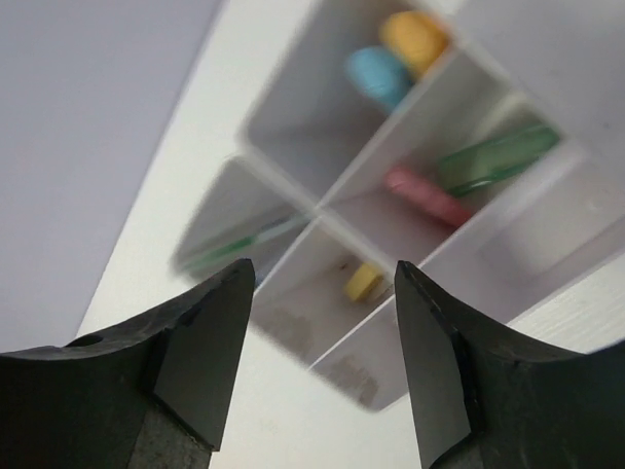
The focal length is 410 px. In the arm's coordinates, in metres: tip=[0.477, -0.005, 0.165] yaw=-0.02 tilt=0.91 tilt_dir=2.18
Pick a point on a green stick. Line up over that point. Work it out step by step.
Green stick: pixel (499, 155)
Spot straight below the gripper: (439, 227)
Error right in the picture ≈ 0.023 m
Error up in the picture ≈ 0.040 m
Picture right, in the arm's axes = (cos(yaw), sin(yaw)) = (cos(-0.02), sin(-0.02)) = (1.000, -0.020)
Picture up, in the arm's axes = (-sin(yaw), cos(yaw)) = (0.020, 1.000)
Move = error right × picture right + error up × picture up = 0.023 × (1.000, -0.020) + 0.040 × (0.020, 1.000) = (0.024, 0.040) m
Target = tip + move = (0.477, -0.005) + (0.024, 0.040) = (0.501, 0.035) m
Distance to move = √(0.024² + 0.040²) = 0.047 m
Lined up before the move (within 0.02 m)? 0.047 ≥ 0.02, so no
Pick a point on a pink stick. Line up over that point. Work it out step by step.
Pink stick: pixel (427, 196)
Spot straight below the gripper: (439, 227)
Error right in the picture ≈ -0.002 m
Error up in the picture ≈ 0.018 m
Picture right, in the arm's axes = (cos(yaw), sin(yaw)) = (cos(-0.02), sin(-0.02)) = (1.000, -0.020)
Picture up, in the arm's axes = (-sin(yaw), cos(yaw)) = (0.020, 1.000)
Move = error right × picture right + error up × picture up = -0.002 × (1.000, -0.020) + 0.018 × (0.020, 1.000) = (-0.002, 0.018) m
Target = tip + move = (0.477, -0.005) + (-0.002, 0.018) = (0.475, 0.013) m
Distance to move = √((-0.002)² + 0.018²) = 0.018 m
Lined up before the move (within 0.02 m)? 0.018 < 0.02, so yes
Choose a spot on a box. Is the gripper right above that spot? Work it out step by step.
Box: pixel (535, 253)
Spot straight below the gripper: (439, 227)
Error right in the picture ≈ 0.041 m
Error up in the picture ≈ -0.019 m
Picture right, in the arm's axes = (cos(yaw), sin(yaw)) = (cos(-0.02), sin(-0.02)) = (1.000, -0.020)
Picture up, in the arm's axes = (-sin(yaw), cos(yaw)) = (0.020, 1.000)
Move = error right × picture right + error up × picture up = 0.041 × (1.000, -0.020) + (-0.019) × (0.020, 1.000) = (0.041, -0.020) m
Target = tip + move = (0.477, -0.005) + (0.041, -0.020) = (0.518, -0.025) m
Distance to move = √(0.041² + (-0.020)²) = 0.046 m
Lined up (within 0.02 m)? 0.046 ≥ 0.02, so no
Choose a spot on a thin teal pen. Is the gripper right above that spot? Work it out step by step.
Thin teal pen: pixel (242, 245)
Spot straight below the gripper: (439, 227)
Error right in the picture ≈ -0.109 m
Error up in the picture ≈ -0.016 m
Picture right, in the arm's axes = (cos(yaw), sin(yaw)) = (cos(-0.02), sin(-0.02)) = (1.000, -0.020)
Picture up, in the arm's axes = (-sin(yaw), cos(yaw)) = (0.020, 1.000)
Move = error right × picture right + error up × picture up = -0.109 × (1.000, -0.020) + (-0.016) × (0.020, 1.000) = (-0.109, -0.014) m
Target = tip + move = (0.477, -0.005) + (-0.109, -0.014) = (0.368, -0.019) m
Distance to move = √((-0.109)² + (-0.014)²) = 0.110 m
Lined up (within 0.02 m)? 0.110 ≥ 0.02, so no
